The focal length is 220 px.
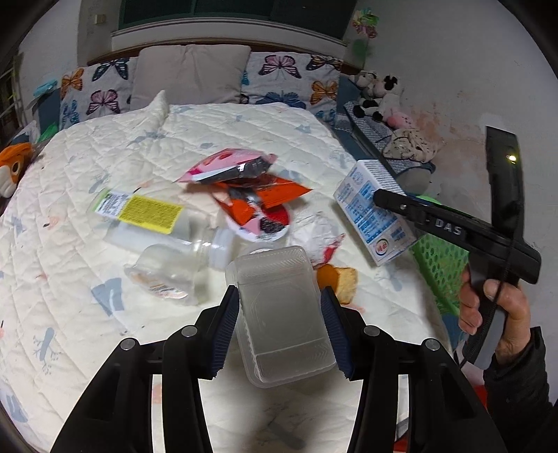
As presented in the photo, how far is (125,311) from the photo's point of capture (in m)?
0.161

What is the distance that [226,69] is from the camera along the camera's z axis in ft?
2.568

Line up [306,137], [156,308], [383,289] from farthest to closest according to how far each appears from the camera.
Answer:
[306,137], [383,289], [156,308]

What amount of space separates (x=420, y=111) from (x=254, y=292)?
135.3cm

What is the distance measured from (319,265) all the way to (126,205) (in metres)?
0.197

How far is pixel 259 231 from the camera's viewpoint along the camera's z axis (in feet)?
0.739

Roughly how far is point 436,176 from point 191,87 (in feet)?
4.324

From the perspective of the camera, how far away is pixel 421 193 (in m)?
0.970

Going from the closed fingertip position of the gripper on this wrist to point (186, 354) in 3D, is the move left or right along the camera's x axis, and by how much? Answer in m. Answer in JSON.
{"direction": "left", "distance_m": 0.032}

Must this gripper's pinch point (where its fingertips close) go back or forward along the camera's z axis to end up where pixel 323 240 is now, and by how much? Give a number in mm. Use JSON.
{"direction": "forward", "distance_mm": 64}

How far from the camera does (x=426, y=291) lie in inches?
9.81

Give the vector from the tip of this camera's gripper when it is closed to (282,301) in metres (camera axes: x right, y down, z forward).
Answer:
(0.003, 0.009, 0.009)

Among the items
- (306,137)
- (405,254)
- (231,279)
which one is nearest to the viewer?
(231,279)

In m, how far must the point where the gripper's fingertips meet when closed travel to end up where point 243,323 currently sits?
0.031

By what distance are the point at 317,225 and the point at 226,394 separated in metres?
0.173

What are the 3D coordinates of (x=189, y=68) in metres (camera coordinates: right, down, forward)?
(-0.422, -0.803, 0.718)

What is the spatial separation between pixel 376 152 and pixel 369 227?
3.361 feet

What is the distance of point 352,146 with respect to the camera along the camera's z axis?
1.128m

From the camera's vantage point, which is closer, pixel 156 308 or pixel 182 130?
pixel 156 308

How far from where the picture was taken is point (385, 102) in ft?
3.148

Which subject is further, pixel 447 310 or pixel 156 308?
pixel 447 310

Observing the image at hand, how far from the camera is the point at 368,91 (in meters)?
1.042

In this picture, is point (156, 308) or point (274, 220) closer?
point (156, 308)

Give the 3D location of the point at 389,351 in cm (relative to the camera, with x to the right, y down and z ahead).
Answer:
(3.9, 4.0, 6.1)

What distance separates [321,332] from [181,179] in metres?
0.216

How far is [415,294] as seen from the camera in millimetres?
244

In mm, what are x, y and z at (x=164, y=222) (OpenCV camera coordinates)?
(-99, -13, 167)
